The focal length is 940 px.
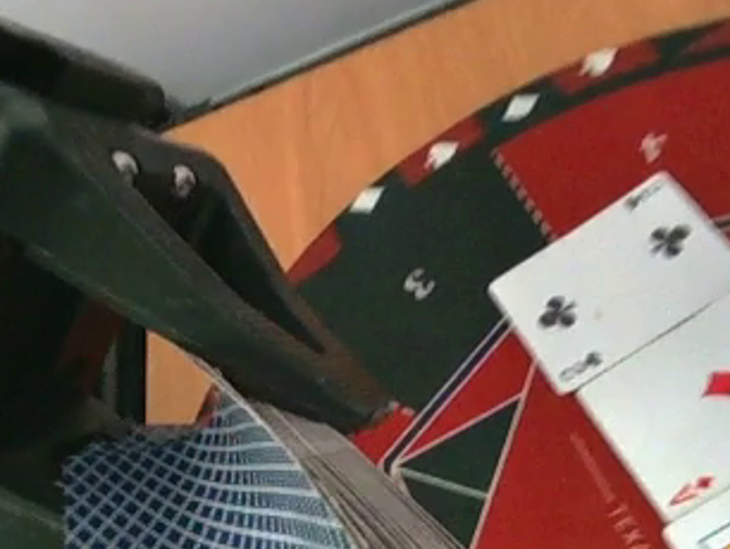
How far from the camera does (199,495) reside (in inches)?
5.94

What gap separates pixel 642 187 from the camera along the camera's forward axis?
0.390 m

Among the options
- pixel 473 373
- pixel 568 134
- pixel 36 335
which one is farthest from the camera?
pixel 568 134

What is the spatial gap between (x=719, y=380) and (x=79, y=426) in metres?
0.232

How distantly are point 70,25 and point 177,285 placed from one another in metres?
0.463

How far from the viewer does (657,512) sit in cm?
32.2

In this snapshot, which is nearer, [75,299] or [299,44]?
[75,299]

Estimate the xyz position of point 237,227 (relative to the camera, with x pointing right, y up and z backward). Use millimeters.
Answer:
(-26, 10, -192)

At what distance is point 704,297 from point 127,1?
0.378 metres

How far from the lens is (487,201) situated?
0.420m

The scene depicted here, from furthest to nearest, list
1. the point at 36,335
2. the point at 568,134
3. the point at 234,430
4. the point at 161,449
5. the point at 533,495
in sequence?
the point at 568,134, the point at 533,495, the point at 36,335, the point at 161,449, the point at 234,430

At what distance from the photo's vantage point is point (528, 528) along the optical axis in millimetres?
338

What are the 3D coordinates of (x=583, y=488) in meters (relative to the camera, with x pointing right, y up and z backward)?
(0.078, -0.077, -0.337)

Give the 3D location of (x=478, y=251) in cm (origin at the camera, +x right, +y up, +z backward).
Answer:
(4.9, 1.0, -40.9)

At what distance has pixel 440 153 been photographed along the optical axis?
0.446m

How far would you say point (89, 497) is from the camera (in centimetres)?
16.4

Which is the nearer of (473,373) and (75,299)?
(75,299)

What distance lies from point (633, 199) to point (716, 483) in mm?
123

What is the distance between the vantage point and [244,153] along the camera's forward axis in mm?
506

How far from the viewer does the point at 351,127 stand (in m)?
0.484

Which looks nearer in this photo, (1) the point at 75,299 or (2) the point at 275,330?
(2) the point at 275,330

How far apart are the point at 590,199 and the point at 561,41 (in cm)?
9.7

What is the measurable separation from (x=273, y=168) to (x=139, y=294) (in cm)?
34.3
